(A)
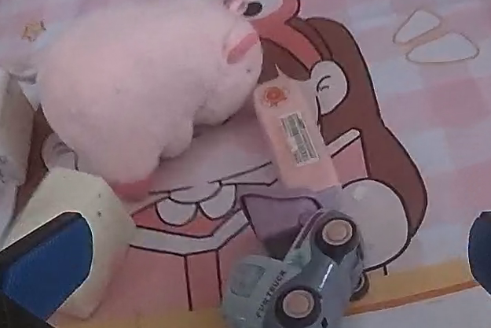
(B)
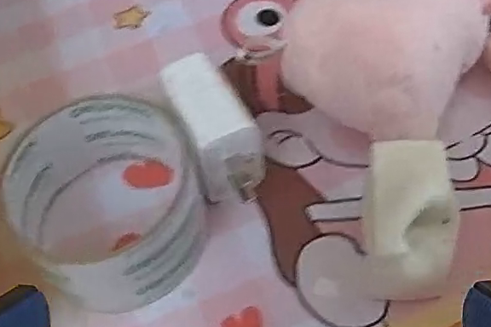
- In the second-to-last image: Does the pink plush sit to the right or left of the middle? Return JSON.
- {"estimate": "left"}
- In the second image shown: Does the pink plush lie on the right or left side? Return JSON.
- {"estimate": "right"}
